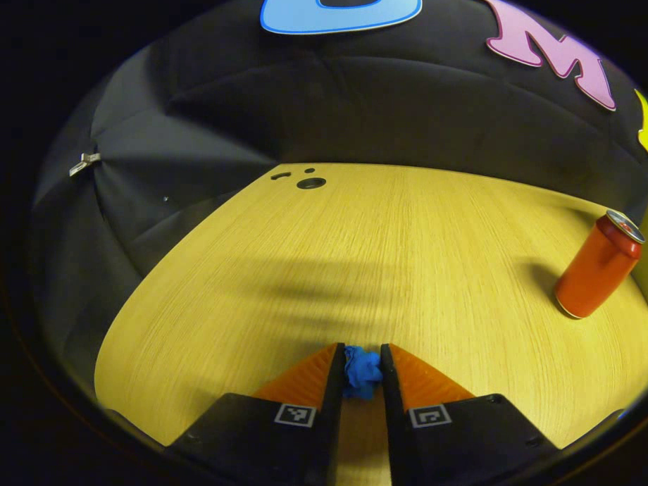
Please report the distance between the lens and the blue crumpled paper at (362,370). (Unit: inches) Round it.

4 in

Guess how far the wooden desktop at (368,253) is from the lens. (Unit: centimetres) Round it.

23 cm

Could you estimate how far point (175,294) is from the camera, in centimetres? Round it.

20 cm

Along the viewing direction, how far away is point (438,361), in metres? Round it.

0.12 m

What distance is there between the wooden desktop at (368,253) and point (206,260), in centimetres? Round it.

19 cm

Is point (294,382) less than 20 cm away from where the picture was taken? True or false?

true

